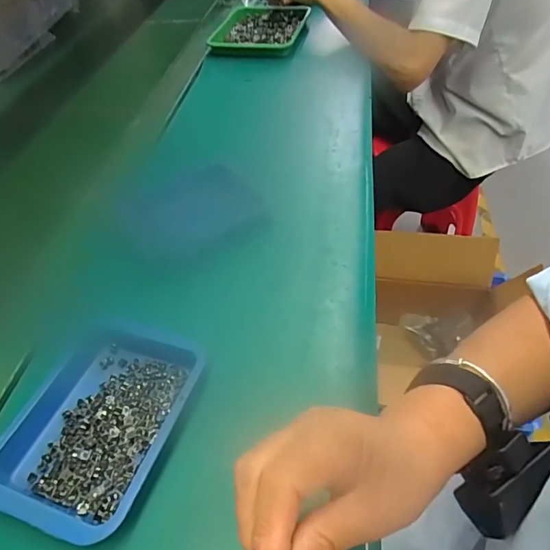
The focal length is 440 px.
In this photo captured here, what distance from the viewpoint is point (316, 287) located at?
1.407ft

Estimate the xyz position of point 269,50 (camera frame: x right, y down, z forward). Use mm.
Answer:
(-10, -410, 800)

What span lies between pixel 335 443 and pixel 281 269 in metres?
0.275

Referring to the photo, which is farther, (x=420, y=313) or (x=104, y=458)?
(x=420, y=313)

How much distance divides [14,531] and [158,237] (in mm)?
312

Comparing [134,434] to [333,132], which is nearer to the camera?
[134,434]

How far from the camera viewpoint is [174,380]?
0.361m

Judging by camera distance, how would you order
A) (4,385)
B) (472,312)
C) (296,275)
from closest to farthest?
(4,385) < (296,275) < (472,312)

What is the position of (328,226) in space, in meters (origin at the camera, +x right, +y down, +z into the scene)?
(0.059, -0.053, 0.481)

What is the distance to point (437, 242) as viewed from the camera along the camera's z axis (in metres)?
1.071

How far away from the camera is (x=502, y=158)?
956 mm

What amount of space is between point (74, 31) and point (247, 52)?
0.522 meters

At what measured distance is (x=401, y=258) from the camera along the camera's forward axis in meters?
1.119

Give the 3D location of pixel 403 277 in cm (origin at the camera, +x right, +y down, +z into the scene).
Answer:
(33.6, 0.5, 114.8)

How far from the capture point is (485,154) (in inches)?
37.29

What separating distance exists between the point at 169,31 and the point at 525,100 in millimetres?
744

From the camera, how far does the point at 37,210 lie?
2.157 ft

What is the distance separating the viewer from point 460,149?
953 millimetres

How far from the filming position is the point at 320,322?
1.310ft

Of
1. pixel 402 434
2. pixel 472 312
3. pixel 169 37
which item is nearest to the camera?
pixel 402 434

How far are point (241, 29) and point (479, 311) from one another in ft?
2.889

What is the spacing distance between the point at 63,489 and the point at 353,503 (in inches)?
8.61

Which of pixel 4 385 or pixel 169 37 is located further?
pixel 169 37
